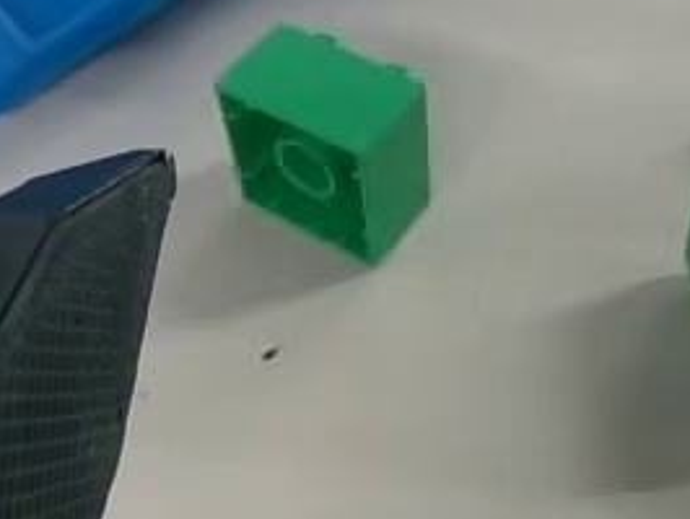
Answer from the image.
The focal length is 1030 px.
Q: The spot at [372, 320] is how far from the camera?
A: 179 mm.
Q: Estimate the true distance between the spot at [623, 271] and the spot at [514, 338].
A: 24 mm.
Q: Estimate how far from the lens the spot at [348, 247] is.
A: 189 mm.
